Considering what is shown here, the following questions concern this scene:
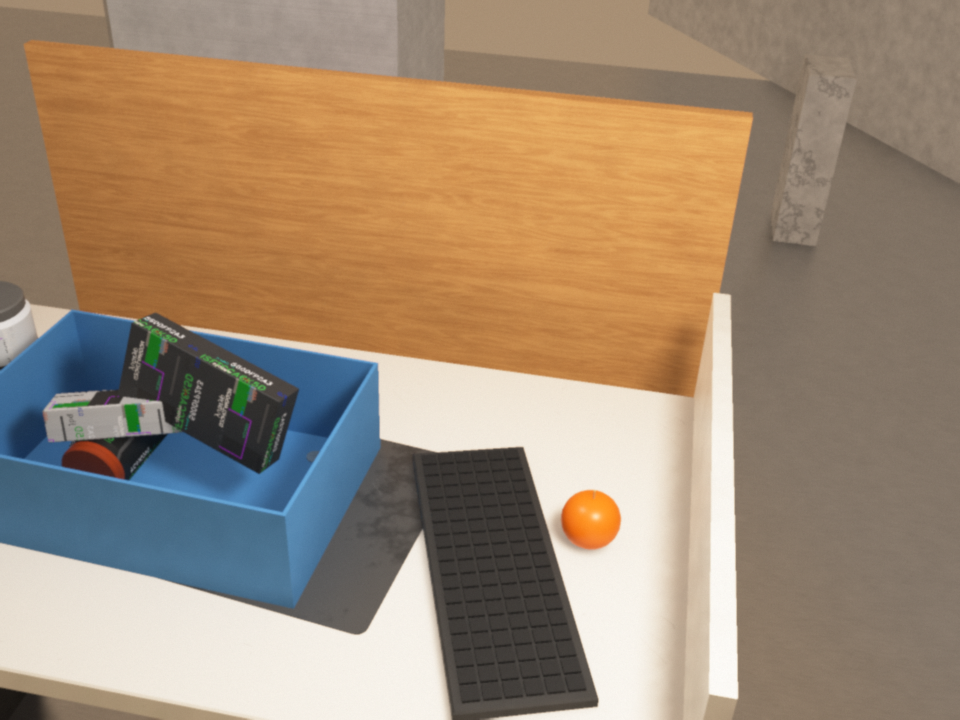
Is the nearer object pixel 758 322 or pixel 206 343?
pixel 206 343

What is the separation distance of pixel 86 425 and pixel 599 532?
54.2 cm

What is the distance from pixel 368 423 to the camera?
1130 millimetres

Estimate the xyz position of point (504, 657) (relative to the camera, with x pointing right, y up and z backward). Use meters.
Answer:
(0.022, -0.270, -0.923)

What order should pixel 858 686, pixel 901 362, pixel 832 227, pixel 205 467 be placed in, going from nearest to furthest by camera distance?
pixel 205 467 < pixel 858 686 < pixel 901 362 < pixel 832 227

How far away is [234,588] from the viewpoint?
3.247 feet

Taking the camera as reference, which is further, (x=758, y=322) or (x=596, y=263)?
(x=758, y=322)

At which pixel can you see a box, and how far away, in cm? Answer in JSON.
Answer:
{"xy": [208, 391], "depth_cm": 103.0}

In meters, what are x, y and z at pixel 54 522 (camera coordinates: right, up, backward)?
(-0.420, -0.160, -1.003)

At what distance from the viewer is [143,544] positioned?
0.988 m

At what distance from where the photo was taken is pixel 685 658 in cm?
95.0

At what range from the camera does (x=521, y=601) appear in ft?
3.215

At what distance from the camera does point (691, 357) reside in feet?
4.788

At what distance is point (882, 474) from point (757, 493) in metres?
0.346

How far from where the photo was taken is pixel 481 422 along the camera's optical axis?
1.244 meters

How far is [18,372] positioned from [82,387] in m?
0.130

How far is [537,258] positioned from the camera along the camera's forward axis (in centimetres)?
142.1

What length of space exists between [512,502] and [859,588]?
1.418 metres
